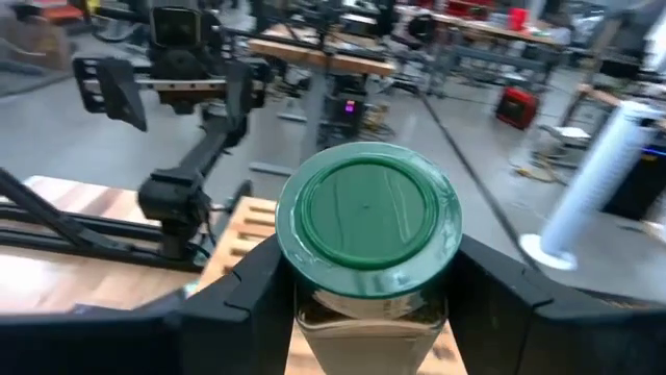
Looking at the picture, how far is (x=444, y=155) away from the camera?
3181 mm

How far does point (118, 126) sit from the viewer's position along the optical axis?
249.3 centimetres

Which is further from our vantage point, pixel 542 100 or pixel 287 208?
pixel 542 100

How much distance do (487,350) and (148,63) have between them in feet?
1.212

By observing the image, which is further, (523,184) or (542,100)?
(542,100)

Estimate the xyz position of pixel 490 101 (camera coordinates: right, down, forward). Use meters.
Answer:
(2.435, -1.299, 5.131)

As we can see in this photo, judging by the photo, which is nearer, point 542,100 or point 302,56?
point 302,56

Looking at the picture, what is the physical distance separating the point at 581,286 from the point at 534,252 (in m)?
0.292

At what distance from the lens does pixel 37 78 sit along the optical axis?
2.913 meters

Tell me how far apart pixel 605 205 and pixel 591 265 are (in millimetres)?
1040

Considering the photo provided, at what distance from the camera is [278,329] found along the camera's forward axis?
0.259 ft

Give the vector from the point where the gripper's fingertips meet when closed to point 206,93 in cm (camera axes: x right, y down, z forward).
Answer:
(-14.5, -11.8, 25.1)

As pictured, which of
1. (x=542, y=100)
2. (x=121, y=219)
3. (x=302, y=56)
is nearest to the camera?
(x=121, y=219)

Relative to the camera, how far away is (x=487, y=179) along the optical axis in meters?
2.906

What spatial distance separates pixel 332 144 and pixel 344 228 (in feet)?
8.533

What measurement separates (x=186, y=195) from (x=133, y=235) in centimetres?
17.5

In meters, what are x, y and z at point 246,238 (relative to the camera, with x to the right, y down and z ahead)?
(-0.096, 0.058, 0.377)

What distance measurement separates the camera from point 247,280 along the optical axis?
2.65 inches

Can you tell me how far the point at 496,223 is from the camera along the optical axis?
7.691 ft

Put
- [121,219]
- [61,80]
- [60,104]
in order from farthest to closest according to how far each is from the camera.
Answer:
1. [61,80]
2. [60,104]
3. [121,219]

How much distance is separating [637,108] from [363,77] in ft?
5.262

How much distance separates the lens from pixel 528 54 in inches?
175.40

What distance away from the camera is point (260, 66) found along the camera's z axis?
1.198ft

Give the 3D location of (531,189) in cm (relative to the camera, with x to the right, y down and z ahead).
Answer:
(172.6, 2.2, 289.5)

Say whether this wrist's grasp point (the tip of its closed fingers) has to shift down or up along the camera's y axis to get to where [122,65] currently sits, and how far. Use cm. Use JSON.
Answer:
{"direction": "up", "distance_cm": 12.9}

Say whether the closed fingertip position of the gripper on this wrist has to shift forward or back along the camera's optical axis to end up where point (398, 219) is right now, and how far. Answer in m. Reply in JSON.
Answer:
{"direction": "back", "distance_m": 0.031}

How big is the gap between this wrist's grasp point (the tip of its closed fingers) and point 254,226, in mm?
304
